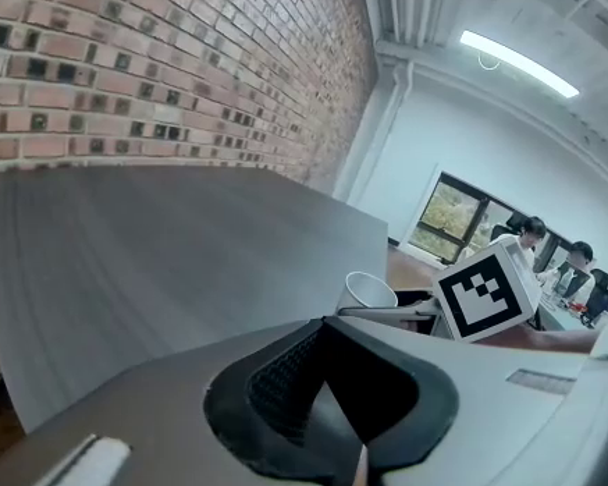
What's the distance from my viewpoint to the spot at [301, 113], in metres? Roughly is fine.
Maybe 1.23 m.
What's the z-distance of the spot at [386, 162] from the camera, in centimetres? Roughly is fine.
263 cm.
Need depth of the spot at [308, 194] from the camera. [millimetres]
Somewhere near 1001 mm.
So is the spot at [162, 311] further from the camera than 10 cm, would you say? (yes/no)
Yes
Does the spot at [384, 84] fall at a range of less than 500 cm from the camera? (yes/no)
Yes
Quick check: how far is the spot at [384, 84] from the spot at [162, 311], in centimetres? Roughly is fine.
That's roughly 331 cm.
